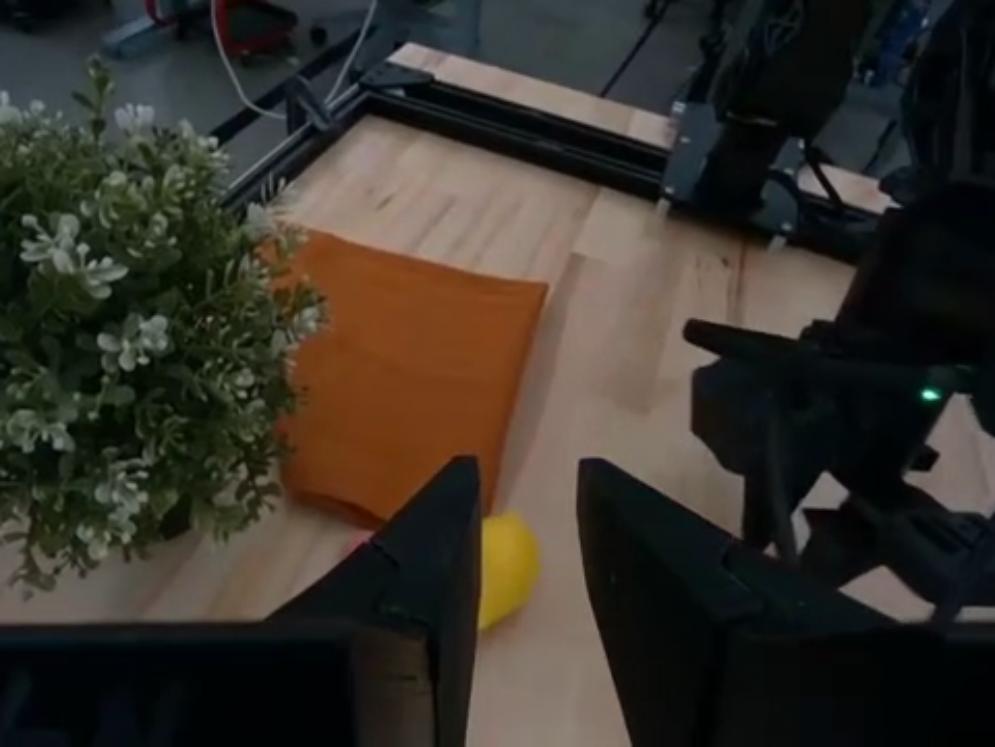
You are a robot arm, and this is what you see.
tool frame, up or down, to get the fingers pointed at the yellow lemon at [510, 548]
Move down.
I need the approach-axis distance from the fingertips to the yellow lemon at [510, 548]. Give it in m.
0.188 metres forward.
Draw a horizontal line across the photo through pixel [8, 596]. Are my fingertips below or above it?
In the photo, the fingertips are above pixel [8, 596].
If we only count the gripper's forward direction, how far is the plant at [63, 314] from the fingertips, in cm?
10.6 centimetres forward.
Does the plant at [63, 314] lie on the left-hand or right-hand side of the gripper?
The answer is left.
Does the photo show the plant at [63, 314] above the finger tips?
Yes.
